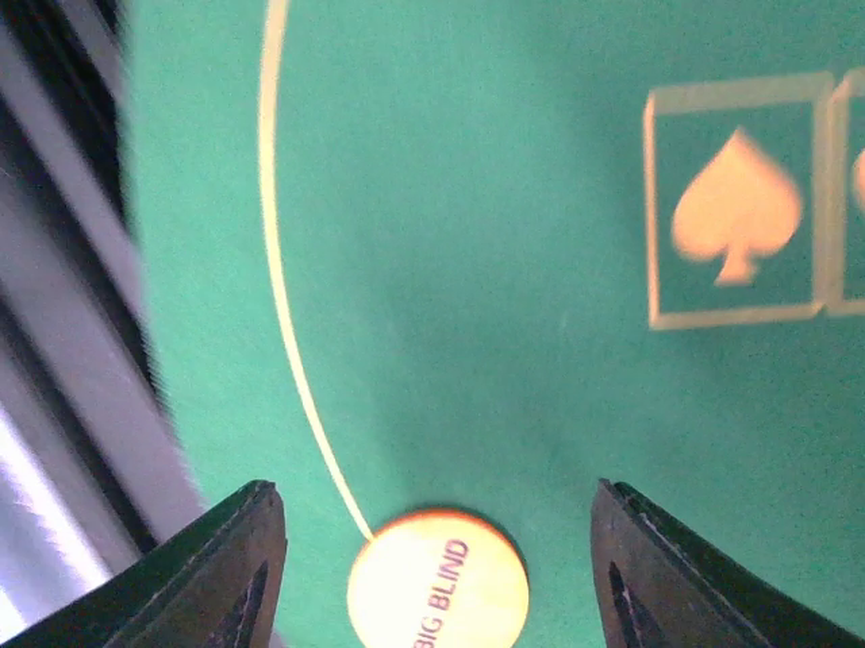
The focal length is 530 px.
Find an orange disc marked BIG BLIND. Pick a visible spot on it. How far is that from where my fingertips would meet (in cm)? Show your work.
Where the fingertips would meet: at (438, 514), depth ≈ 9.5 cm
Orange disc marked BIG BLIND: at (439, 581), depth ≈ 14.2 cm
Forward = object depth - fingertip depth = 14.2 - 9.5 = 4.7 cm
Right of the fingertips ≈ 0.1 cm
Down from the fingertips ≈ 3.5 cm
Distance = sqrt(forward^2 + right^2 + down^2) = sqrt(4.7^2 + 0.1^2 + 3.5^2) = 5.9 cm
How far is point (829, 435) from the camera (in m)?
0.137
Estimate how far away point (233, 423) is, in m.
0.142
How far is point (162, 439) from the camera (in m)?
0.145
